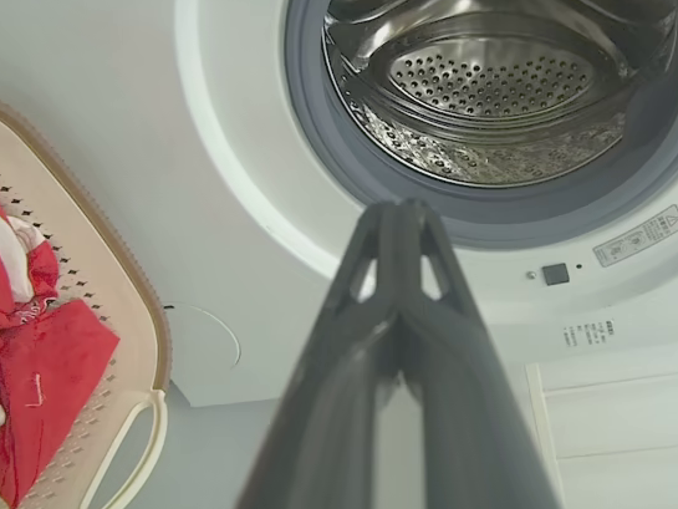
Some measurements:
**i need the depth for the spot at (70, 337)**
Looks like 56.3cm.

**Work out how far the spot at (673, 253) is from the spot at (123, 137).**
~49.2cm

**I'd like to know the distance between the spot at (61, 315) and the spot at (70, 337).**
The distance is about 2.3cm.

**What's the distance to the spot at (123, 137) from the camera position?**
It's 54.5cm away.

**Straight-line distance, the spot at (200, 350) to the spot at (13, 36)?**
Approximately 36.4cm.

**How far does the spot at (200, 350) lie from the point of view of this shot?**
I'd estimate 71.2cm.

